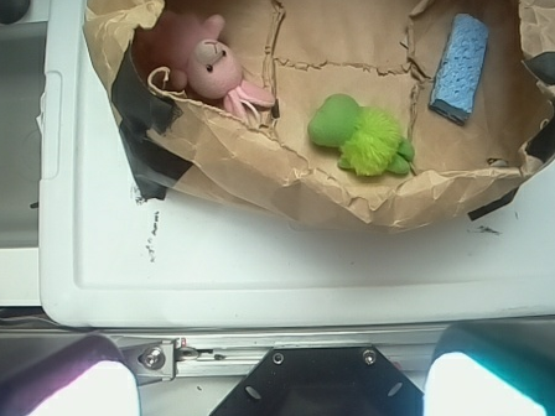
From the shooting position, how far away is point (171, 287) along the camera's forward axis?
0.288m

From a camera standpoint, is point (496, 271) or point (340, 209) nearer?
point (340, 209)

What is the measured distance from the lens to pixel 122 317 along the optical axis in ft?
0.930

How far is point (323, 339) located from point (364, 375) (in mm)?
35

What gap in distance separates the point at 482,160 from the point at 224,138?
210 mm

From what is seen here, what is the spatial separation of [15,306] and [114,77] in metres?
0.217

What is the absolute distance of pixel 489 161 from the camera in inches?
11.50

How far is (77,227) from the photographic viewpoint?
0.291 metres

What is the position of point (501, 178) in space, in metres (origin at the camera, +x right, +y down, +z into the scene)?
(0.096, -0.013, 0.174)

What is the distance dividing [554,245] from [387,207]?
0.201 metres

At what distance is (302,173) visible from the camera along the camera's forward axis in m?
0.169

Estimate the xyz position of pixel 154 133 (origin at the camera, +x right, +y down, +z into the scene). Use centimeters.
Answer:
(-5.8, -3.5, 19.0)

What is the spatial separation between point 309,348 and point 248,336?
0.043 metres

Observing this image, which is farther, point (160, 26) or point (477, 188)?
point (160, 26)

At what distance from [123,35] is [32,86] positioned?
0.220 meters

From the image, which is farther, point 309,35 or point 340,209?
point 309,35

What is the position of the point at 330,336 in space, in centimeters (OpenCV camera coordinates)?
(3.6, 8.8, 28.1)

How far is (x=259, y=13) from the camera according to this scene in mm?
305

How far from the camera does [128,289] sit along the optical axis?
287 millimetres

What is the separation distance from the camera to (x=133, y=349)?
279 millimetres

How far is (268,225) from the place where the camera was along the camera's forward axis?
29.2 centimetres
